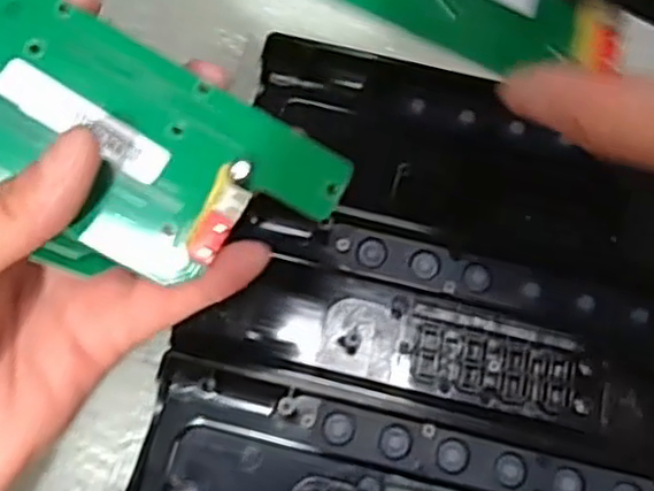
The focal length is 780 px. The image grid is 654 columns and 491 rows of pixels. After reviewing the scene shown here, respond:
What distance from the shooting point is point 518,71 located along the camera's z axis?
0.606ft

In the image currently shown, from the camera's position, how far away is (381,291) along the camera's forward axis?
0.318m

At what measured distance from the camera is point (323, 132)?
13.32 inches

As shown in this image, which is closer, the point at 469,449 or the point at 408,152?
the point at 469,449

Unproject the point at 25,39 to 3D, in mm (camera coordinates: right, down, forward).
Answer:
(-82, -56, 208)

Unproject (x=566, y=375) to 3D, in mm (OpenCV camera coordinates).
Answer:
(93, 50, 310)

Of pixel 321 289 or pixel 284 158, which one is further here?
pixel 321 289

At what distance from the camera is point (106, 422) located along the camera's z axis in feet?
1.024

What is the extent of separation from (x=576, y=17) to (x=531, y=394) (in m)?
0.159

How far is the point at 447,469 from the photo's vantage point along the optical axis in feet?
0.993

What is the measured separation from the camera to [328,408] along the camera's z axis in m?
0.307

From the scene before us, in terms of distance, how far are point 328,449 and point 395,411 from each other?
2.9 cm

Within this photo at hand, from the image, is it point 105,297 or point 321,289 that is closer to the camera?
point 105,297

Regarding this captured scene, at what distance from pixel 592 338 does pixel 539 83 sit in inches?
6.35

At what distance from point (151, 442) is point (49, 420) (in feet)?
0.286

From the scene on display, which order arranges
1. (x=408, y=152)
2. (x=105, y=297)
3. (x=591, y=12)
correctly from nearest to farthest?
1. (x=591, y=12)
2. (x=105, y=297)
3. (x=408, y=152)

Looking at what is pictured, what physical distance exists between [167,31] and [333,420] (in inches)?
7.27

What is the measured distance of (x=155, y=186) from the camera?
0.687 feet

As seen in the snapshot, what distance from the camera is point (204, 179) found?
212 mm

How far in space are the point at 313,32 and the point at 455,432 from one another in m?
0.183

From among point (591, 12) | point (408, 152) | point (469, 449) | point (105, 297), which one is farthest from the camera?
point (408, 152)

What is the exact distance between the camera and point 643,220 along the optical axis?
0.322 meters

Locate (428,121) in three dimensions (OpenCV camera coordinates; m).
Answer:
(0.045, -0.055, 0.338)
